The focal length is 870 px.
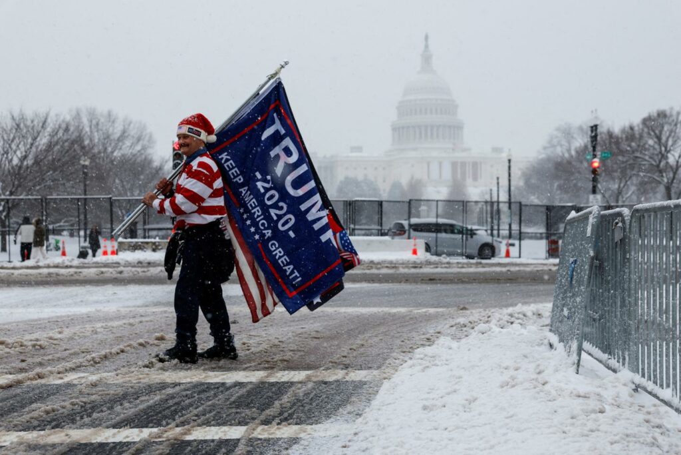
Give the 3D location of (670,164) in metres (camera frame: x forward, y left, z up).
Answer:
(46.78, -17.71, 3.39)

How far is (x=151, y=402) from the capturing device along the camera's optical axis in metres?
5.04

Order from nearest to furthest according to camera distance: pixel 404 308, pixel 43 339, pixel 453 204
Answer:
1. pixel 43 339
2. pixel 404 308
3. pixel 453 204

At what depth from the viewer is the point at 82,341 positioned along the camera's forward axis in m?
7.29

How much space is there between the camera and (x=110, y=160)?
55781 mm

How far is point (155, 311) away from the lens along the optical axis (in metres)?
9.76

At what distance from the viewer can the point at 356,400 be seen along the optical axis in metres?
5.18

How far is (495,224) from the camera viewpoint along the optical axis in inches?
1918

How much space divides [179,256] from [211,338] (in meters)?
1.39

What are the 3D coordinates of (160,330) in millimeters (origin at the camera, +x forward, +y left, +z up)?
(8031, 1659, -945)

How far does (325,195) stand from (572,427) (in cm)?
308

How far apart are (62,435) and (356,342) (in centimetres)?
350

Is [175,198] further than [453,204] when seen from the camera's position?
No

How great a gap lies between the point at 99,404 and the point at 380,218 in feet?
78.2

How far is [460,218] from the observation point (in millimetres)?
30969

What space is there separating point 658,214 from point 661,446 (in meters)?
1.42

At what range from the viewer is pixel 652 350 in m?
4.89

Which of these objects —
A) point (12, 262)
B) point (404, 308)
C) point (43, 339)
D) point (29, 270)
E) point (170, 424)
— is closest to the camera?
point (170, 424)

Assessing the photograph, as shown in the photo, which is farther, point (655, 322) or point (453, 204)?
point (453, 204)

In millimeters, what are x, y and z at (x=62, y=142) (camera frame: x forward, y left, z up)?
(43562, 13892, 4226)

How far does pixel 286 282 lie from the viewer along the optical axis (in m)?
6.57

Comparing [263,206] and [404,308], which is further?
[404,308]

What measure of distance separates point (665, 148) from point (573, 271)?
1710 inches
